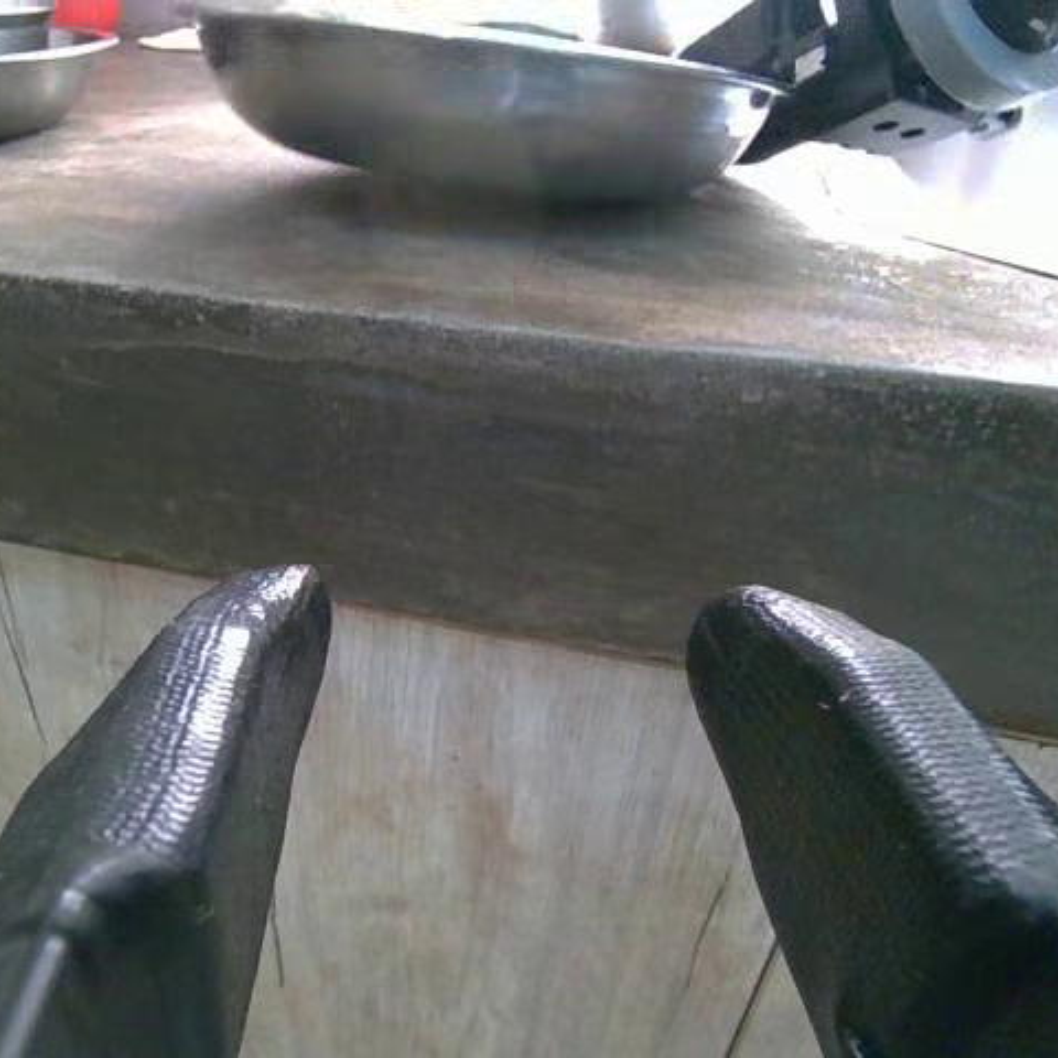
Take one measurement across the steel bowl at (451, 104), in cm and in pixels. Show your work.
Physical span ≈ 14.4 cm
Edge pixels: (216, 78), (750, 139)
Span in pixels = √((750 − 216)² + (139 − 78)²) = 537 px
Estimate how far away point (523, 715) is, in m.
0.263
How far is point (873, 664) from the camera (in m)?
0.077
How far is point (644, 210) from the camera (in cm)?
25.4
